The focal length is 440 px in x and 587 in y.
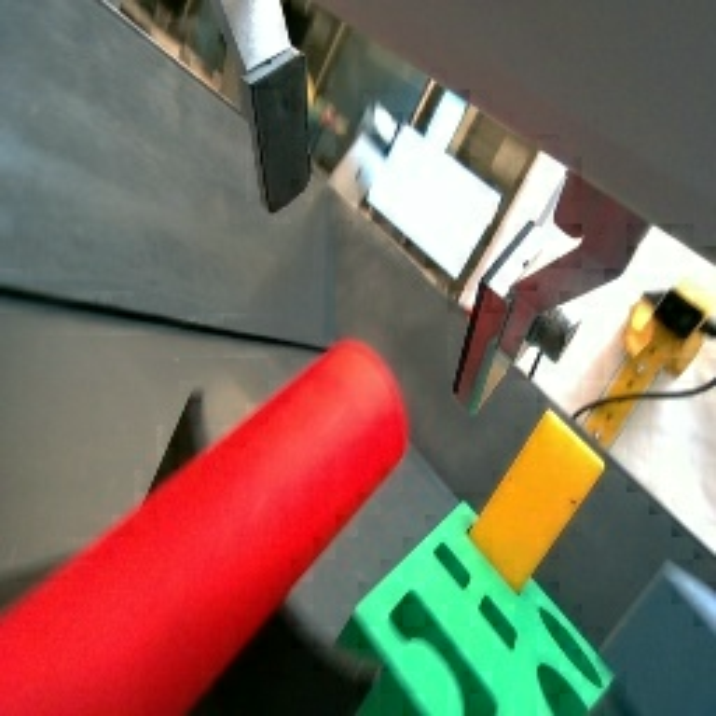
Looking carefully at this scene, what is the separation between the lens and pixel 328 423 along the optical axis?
162 millimetres

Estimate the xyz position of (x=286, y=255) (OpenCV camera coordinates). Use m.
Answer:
(-0.082, -0.100, 0.571)

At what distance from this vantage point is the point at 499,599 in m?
0.313

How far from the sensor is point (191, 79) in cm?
45.4

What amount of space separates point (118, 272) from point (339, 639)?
0.278 meters

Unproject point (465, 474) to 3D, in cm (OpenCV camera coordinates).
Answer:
(14.9, 11.2, 56.1)

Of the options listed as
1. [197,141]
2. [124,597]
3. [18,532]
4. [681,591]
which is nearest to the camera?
[124,597]

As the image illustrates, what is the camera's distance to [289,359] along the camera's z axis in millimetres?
528

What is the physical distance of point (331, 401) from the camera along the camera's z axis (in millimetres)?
167

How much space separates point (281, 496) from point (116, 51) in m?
0.377

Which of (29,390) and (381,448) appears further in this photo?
(29,390)

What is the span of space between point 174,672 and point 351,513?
7.1cm

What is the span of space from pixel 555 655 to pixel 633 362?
0.358 metres

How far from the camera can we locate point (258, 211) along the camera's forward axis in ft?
1.734

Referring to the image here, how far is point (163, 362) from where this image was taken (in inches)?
13.85

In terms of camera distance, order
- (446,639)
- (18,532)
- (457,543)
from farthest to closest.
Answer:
1. (457,543)
2. (446,639)
3. (18,532)

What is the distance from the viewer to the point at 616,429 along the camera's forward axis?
1.803ft

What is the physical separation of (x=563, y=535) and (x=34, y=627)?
0.528 meters

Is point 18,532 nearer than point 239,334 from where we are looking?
Yes

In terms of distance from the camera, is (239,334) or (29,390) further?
(239,334)

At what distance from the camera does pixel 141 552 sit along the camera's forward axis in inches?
4.95

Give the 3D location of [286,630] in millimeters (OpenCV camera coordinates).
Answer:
(-24, 79, 168)

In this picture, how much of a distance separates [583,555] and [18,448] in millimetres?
534
